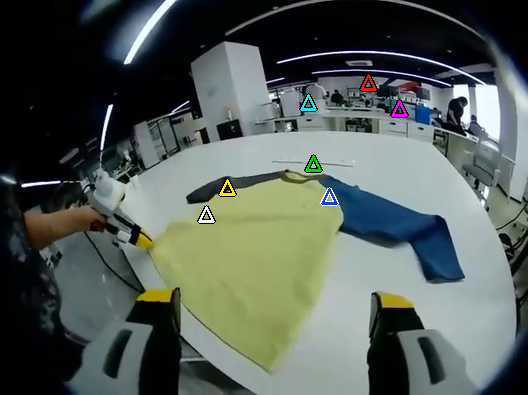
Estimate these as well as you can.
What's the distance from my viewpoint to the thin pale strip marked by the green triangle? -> 55.7cm
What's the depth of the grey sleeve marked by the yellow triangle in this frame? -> 48.7cm
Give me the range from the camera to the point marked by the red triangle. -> 430.8cm
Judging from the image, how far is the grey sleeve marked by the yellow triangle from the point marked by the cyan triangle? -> 223.2cm
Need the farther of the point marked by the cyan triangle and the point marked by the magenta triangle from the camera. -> The point marked by the magenta triangle
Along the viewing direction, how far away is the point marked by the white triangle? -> 40.3cm
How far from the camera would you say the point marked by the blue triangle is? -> 36.1cm
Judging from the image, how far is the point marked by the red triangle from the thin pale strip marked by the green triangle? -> 678.2cm
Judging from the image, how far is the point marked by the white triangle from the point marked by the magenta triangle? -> 587.2cm
